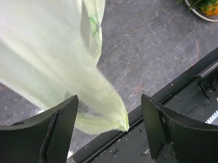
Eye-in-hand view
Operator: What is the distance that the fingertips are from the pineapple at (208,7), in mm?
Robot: About 402 mm.
